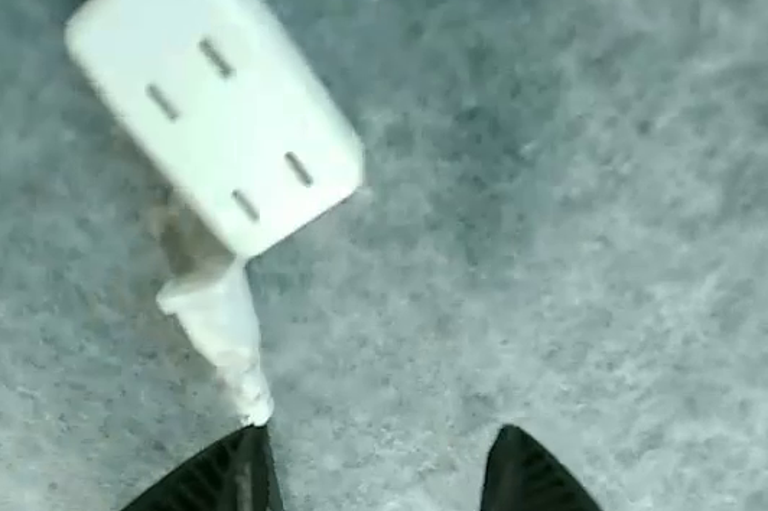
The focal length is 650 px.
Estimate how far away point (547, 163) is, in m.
0.125
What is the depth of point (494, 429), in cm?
15.8
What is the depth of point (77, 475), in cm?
17.0
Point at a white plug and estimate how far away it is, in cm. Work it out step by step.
Position in the image: (192, 61)
Edges: (138, 145), (286, 36)
Size in the image = √((286 - 138)² + (145 - 36)²) = 184 px
Physical size ≈ 3.1 cm
Depth = focal length × physical size / size in the image = 650 × 3.1 / 184 = 11.0 cm
